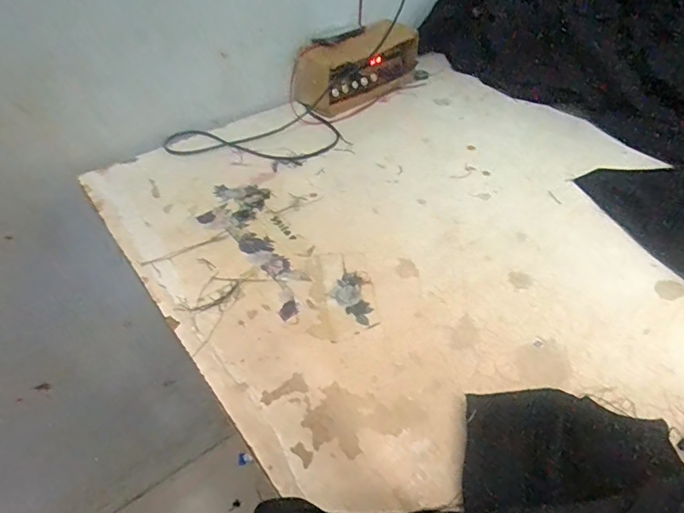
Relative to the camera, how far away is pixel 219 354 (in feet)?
1.29

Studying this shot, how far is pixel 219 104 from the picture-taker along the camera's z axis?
70.4 cm

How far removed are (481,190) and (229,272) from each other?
0.983 ft

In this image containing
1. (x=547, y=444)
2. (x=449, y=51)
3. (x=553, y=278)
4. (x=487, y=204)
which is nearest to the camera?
(x=547, y=444)

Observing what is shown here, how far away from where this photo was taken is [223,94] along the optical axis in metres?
0.69

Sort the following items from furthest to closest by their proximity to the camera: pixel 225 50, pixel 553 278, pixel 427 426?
pixel 225 50 > pixel 553 278 > pixel 427 426

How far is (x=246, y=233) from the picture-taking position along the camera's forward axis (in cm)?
51.4

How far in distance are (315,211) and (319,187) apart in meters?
0.04

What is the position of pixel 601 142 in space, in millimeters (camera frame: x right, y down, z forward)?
(332, -146, 603)

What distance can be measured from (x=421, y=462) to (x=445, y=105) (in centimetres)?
52.2

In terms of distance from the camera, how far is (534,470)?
29.2cm

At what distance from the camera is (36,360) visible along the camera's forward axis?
710mm

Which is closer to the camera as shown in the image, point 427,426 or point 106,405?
point 427,426

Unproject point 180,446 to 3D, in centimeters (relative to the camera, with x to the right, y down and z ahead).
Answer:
(-35.5, 41.9, 103.6)

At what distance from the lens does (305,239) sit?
49.9 centimetres

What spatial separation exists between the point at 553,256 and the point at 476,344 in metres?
0.14

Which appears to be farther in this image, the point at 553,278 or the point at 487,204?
the point at 487,204

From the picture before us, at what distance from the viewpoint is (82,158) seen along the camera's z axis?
67.2cm

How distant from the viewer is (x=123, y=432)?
90.0 cm

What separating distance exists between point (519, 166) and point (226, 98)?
427 mm

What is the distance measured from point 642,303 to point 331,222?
30.2 cm

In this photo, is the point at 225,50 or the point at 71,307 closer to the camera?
the point at 225,50

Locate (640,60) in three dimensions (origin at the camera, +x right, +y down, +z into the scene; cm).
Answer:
(39.2, -25.7, 61.9)
